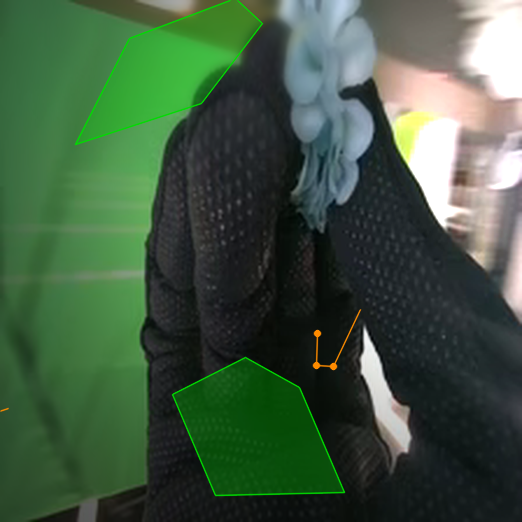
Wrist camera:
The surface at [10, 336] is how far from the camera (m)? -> The distance between the camera and the surface at [10, 336] comes out to 0.86 m.
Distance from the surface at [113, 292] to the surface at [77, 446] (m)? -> The actual distance between the surface at [77, 446] and the surface at [113, 292] is close to 0.35 m.
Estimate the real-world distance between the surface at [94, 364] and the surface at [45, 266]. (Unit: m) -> In the real scene, the surface at [94, 364] and the surface at [45, 266] are separated by 0.25 m, point to point.
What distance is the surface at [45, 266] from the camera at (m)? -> The camera sees the surface at [45, 266] at a depth of 0.87 m.
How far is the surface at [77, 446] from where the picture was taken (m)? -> The z-distance from the camera to the surface at [77, 446] is 0.97 m.
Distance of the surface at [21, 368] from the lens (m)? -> The camera sees the surface at [21, 368] at a depth of 0.87 m.
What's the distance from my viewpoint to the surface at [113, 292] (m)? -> The surface at [113, 292] appears at a camera distance of 0.95 m.
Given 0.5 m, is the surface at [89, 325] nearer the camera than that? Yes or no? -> no
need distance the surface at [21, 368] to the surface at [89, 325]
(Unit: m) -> The surface at [21, 368] and the surface at [89, 325] sit about 0.21 m from each other.
